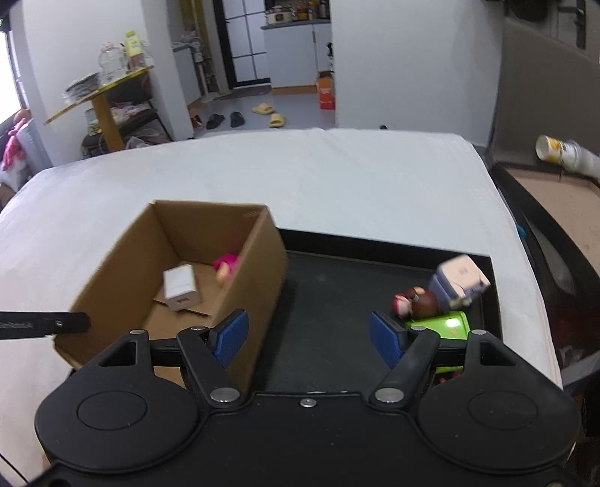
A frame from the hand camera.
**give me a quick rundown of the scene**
A white-covered surface holds an open cardboard box and a black tray, each with a few small items inside. Black gripper hardware fills the bottom of the view. Behind it are a cluttered small table, some footwear on the floor and a doorway to another room.

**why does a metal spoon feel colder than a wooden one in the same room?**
Metal conducts heat away from your hand faster than wood does.

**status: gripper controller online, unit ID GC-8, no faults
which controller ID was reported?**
GC-8

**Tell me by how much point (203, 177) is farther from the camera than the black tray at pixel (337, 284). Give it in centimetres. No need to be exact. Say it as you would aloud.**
Twenty-two centimetres

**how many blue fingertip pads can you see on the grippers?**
Two

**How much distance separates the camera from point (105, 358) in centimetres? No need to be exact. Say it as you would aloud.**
Six centimetres

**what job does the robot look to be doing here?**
Probably moving small objects between containers

